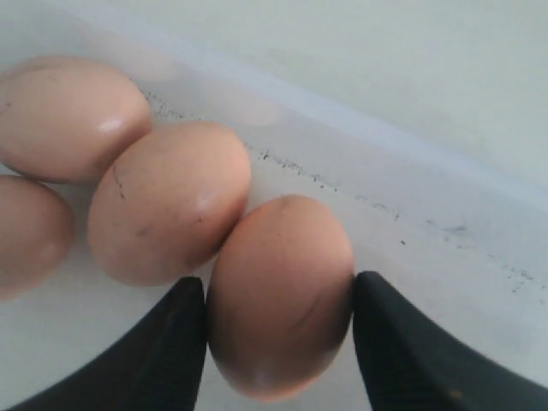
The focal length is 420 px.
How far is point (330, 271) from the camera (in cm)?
10.6
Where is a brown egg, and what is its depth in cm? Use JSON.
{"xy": [280, 291], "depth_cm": 10.1}
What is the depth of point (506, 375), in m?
0.069
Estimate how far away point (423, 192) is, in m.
0.155
